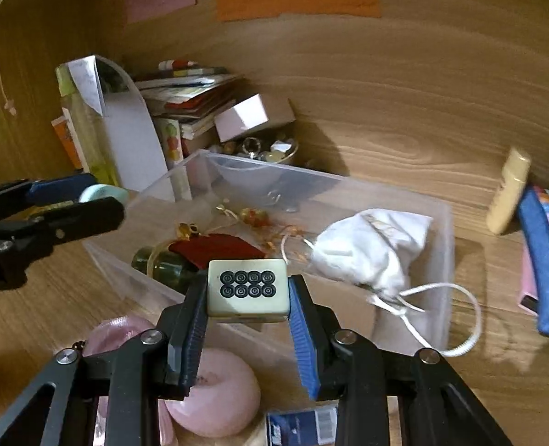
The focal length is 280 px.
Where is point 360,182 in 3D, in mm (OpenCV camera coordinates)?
(73, -33, 229)

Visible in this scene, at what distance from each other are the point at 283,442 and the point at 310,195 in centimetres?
20.6

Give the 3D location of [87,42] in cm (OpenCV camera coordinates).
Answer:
(-32.3, -32.2, 34.3)

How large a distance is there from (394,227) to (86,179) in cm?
23.4

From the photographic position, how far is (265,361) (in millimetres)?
162

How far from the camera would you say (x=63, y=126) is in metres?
0.35

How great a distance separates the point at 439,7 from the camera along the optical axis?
0.19 meters

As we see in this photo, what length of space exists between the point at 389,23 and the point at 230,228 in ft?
0.94

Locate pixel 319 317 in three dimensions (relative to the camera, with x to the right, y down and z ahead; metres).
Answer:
(0.016, 0.032, 0.091)

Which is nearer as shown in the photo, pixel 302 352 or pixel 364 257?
pixel 302 352

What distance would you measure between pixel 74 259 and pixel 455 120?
481 mm

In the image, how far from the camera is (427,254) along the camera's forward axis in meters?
0.21

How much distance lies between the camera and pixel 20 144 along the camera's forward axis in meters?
0.29

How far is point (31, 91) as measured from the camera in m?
0.28

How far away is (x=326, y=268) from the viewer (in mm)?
202

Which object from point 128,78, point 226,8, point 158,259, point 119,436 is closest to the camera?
point 119,436

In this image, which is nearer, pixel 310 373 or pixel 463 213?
pixel 310 373

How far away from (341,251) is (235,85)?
266mm

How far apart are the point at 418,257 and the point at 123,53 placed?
0.53 meters

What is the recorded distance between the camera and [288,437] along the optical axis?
13.3cm

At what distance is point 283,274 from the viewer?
0.381 feet

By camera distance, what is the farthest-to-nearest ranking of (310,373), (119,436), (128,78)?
(128,78) → (310,373) → (119,436)

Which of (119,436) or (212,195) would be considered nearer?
(119,436)
